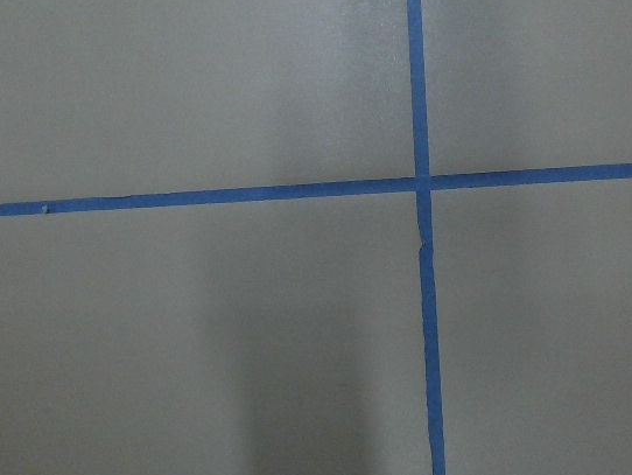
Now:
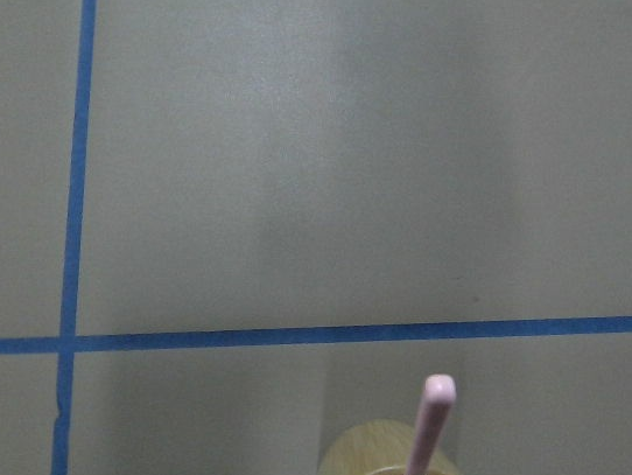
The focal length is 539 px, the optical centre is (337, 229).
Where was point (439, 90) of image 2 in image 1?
out of view
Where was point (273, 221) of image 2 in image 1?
[611, 63]
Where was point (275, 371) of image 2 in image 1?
[623, 202]
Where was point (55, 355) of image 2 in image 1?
[413, 193]
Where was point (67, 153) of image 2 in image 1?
[404, 11]
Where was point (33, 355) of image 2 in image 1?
[394, 193]
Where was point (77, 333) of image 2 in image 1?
[432, 173]
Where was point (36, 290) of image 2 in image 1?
[391, 136]
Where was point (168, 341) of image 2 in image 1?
[517, 177]
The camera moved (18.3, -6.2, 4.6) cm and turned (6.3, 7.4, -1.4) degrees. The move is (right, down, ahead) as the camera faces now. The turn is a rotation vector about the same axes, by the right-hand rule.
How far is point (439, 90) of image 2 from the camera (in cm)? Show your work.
Same point in image 1: out of view, so can't triangulate
Depth ≈ 37.3 cm
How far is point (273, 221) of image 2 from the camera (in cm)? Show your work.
Same point in image 1: (611, 63)
Lens distortion: small
Corrected for the turn = (611, 63) rotated by (-6.3, -7.4, 1.4) degrees = (526, 138)
Parallax in x = 526 − 273 = 253 px
Pixels from centre = 526 − 337 = 189 px
Depth = (focal length × move right − pixels from centre × move ahead) ÷ parallax = (539 × 18.3 − 189 × 4.6) ÷ 253 = (9863.7 − 869.4) ÷ 253 = 8994.3 ÷ 253 = 35.6 cm
